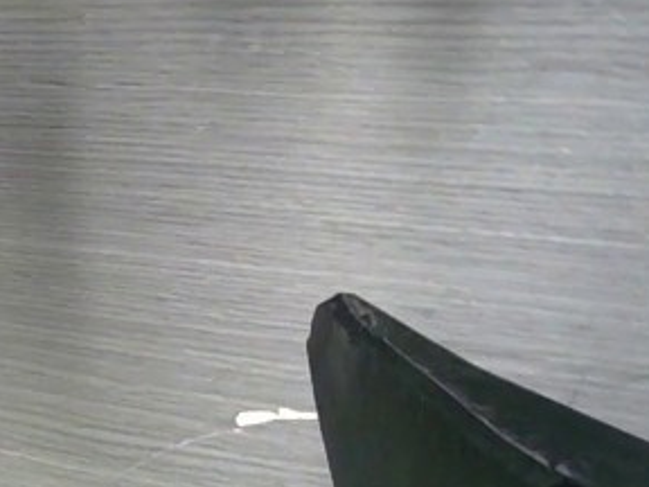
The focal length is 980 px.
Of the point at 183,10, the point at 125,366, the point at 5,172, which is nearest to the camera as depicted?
the point at 183,10

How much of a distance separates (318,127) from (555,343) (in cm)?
8.5

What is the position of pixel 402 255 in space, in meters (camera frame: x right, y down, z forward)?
(0.019, 0.003, 0.280)

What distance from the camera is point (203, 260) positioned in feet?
0.954

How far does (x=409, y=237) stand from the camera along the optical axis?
0.277m

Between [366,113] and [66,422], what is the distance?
0.150 meters

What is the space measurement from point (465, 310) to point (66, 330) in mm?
123

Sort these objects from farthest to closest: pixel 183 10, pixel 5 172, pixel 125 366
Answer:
pixel 125 366, pixel 5 172, pixel 183 10

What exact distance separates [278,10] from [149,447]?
0.501ft

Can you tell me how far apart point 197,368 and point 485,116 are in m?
0.116

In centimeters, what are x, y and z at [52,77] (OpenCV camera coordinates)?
(-7.8, -4.8, 27.4)

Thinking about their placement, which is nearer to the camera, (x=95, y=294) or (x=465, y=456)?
(x=465, y=456)

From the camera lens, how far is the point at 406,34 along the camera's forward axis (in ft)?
0.834

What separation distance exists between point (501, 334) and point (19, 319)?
0.148 meters

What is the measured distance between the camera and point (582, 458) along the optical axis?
91mm

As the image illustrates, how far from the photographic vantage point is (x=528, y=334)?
0.932 ft

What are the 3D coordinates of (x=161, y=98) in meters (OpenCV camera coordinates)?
(-0.046, -0.041, 0.272)

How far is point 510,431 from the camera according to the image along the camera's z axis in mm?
97

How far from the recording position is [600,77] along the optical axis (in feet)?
0.827

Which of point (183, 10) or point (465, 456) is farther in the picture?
point (183, 10)

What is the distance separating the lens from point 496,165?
26.5 cm

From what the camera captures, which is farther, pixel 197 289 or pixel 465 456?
pixel 197 289

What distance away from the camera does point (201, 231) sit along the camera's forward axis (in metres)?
0.287
